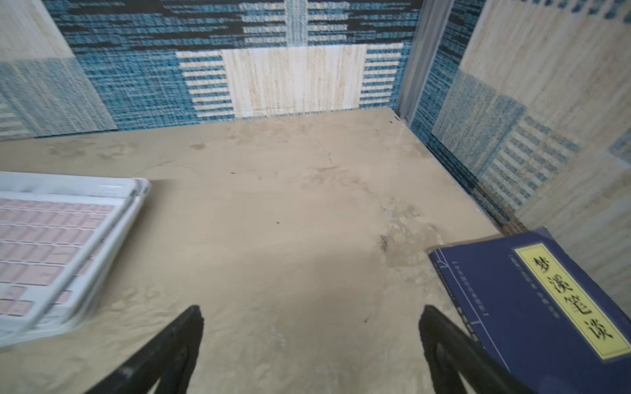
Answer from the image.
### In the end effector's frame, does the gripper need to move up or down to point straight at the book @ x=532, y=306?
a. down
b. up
a.

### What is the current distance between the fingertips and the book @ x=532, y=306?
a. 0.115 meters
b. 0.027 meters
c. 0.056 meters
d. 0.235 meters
d.

